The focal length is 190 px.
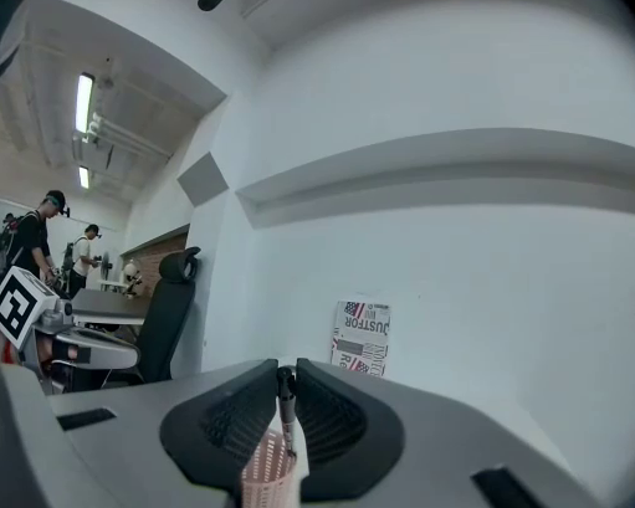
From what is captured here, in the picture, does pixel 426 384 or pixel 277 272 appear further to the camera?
pixel 277 272

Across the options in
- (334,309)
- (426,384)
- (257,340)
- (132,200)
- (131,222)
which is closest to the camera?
(426,384)

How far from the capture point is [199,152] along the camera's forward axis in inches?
33.35

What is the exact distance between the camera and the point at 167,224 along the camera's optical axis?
152.6 cm

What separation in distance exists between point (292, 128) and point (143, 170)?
4.534 meters

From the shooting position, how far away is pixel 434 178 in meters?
0.598

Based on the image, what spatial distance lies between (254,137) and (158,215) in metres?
1.840

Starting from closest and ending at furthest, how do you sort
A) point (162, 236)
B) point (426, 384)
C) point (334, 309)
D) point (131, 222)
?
1. point (426, 384)
2. point (334, 309)
3. point (162, 236)
4. point (131, 222)

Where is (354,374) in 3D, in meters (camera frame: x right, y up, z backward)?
(0.021, -0.061, -0.086)

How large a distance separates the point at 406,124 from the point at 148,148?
148.27 inches

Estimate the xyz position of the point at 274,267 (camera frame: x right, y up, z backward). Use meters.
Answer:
(-0.198, -0.061, -0.837)

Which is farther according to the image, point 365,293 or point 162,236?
point 162,236

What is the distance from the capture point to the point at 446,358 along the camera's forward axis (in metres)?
0.456

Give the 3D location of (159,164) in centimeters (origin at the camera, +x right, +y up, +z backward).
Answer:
(-306.8, 188.2, -281.7)

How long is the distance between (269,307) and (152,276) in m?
2.206

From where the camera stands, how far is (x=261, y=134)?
89.0 centimetres

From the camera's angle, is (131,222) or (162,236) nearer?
(162,236)

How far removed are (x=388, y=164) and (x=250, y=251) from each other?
742 mm

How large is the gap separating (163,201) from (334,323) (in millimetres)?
2482

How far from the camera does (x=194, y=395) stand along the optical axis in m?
0.053

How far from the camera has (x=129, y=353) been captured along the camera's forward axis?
0.449 ft

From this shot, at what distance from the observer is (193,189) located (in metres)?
0.965

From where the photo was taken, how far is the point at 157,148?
227.6 centimetres
